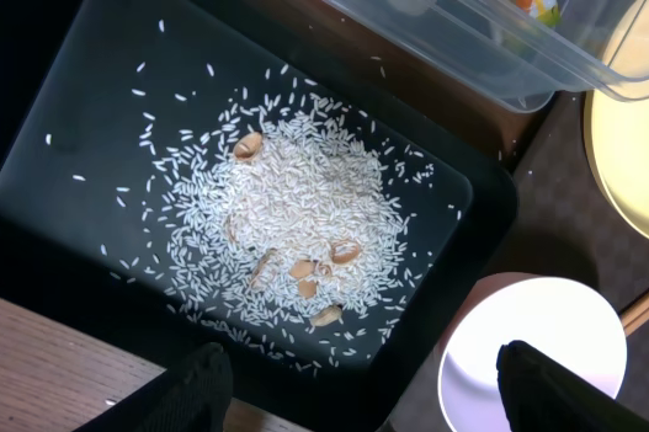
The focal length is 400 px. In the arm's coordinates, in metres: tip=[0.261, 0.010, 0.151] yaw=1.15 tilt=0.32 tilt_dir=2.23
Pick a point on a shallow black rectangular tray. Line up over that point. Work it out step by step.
Shallow black rectangular tray: at (44, 88)
Where the gripper would land: (321, 234)
Error right in the image ≈ -0.148 m
Error up in the image ≈ 0.084 m
Image right, in the arm's axes = (cos(yaw), sin(yaw)) = (cos(1.15), sin(1.15)) = (0.408, 0.913)
Image up, in the arm's axes = (-sin(yaw), cos(yaw)) = (-0.913, 0.408)
Move = error right · image right + error up · image up = -0.148 · (0.408, 0.913) + 0.084 · (-0.913, 0.408) = (-0.137, -0.101) m
Goal = tip + move = (0.261, 0.010) + (-0.137, -0.101) = (0.124, -0.091) m
Distance to move = √((-0.137)² + (-0.101)²) = 0.170 m
Lined up already (within 0.02 m)? 0.170 ≥ 0.02, so no
